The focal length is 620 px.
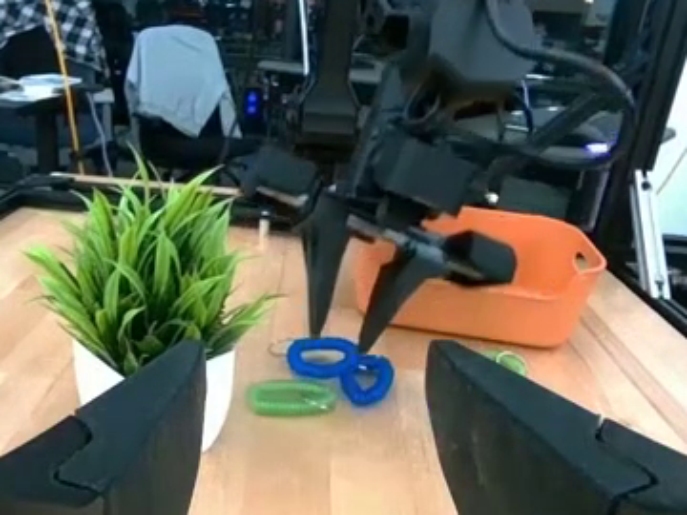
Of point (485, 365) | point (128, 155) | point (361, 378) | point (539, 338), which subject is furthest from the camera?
point (128, 155)

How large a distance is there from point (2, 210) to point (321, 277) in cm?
48.9

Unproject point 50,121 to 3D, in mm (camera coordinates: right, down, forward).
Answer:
(-577, -269, 1155)

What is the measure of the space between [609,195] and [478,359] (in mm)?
715

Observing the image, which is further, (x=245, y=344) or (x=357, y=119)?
(x=357, y=119)

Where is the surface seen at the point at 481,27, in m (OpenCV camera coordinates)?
(0.079, -0.134, 0.373)

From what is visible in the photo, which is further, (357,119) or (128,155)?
(128,155)

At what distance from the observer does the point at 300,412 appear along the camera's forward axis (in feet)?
1.339

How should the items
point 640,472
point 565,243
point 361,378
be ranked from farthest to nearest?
point 565,243, point 361,378, point 640,472

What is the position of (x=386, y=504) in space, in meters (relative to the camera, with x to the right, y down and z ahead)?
(0.022, 0.134, 0.340)

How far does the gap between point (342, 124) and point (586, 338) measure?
1.090 feet

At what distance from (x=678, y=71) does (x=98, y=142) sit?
3.550ft

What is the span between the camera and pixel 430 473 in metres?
0.369

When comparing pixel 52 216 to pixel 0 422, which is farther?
pixel 52 216

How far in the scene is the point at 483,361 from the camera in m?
0.097

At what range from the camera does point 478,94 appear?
1.247ft

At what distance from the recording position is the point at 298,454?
1.208 ft

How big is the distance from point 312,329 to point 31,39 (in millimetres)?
1516

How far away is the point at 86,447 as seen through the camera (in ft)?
0.205

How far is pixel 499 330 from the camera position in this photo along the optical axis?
20.86 inches

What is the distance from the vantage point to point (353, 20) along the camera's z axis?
66.4 cm

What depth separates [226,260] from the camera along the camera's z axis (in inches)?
12.82

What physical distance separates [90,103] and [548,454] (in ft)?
4.520
